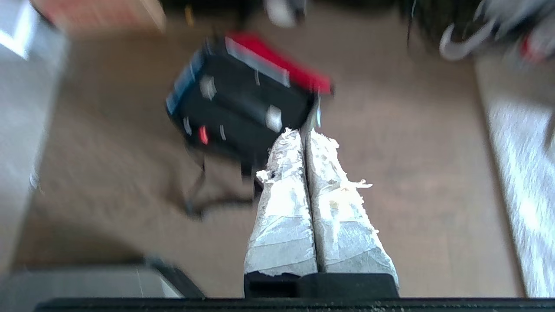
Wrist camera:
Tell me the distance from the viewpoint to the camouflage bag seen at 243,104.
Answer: From where the picture was taken, the camouflage bag seen at 243,104 is about 23.8 in away.
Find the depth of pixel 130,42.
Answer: Pixel 130,42 sits 33.4 in from the camera.
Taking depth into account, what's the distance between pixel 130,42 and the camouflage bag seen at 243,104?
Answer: The distance of pixel 130,42 from the camouflage bag seen at 243,104 is about 20.0 in.
